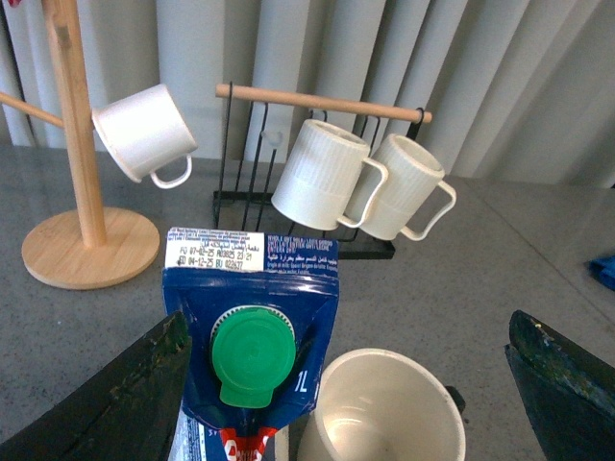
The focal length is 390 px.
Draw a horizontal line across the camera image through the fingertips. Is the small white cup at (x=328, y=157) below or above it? The small white cup at (x=328, y=157) appears above the fingertips in the camera image.
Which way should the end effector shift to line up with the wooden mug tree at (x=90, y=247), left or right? Left, judging by the image.
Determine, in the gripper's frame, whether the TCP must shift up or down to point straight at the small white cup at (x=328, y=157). Move the gripper down.
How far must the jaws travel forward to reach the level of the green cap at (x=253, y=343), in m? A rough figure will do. 0.02 metres more.
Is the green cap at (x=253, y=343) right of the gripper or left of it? Left!
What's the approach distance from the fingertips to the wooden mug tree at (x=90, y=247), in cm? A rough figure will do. The wooden mug tree at (x=90, y=247): 25 centimetres.
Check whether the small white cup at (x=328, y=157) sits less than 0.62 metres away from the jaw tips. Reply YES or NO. YES
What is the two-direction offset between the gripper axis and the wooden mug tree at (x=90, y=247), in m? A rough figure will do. Move the gripper 0.23 metres left and 0.13 metres down.
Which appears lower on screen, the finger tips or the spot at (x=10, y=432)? The spot at (x=10, y=432) is lower in the image.
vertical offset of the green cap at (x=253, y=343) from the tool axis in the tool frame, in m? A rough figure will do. The TCP, moving up or down in the gripper's own frame to center on the green cap at (x=253, y=343), needs to go 0.03 metres down.
